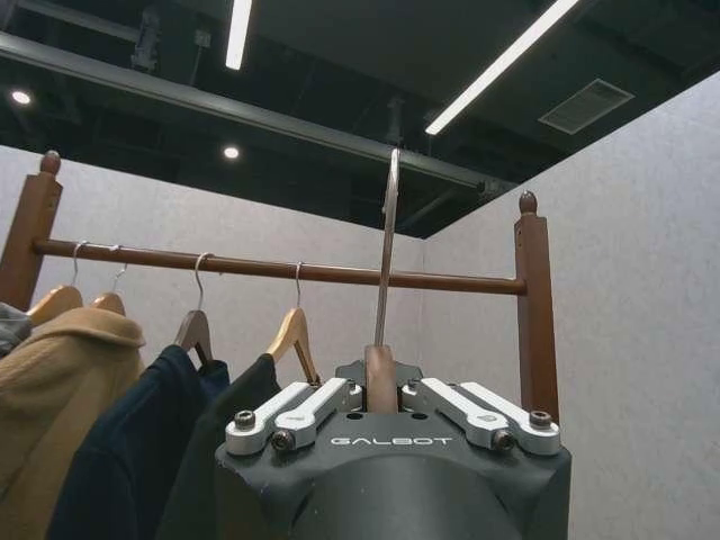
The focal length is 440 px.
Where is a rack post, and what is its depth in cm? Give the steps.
Position in the image: (536, 332)
Edge pixels: (518, 307), (551, 305)
Size in the image = sqrt((551 - 518)^2 + (307 - 305)^2) = 33 px
Physical size: about 4.6 cm
Distance from the camera = focal length * physical size / size in the image = 440 * 4.6 / 33 = 61.3 cm
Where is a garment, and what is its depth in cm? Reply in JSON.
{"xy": [65, 374], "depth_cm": 48.2}
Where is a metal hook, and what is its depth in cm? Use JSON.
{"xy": [73, 252], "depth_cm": 61.5}
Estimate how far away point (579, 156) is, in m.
1.614
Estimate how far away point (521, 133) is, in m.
4.230
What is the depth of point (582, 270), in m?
1.569
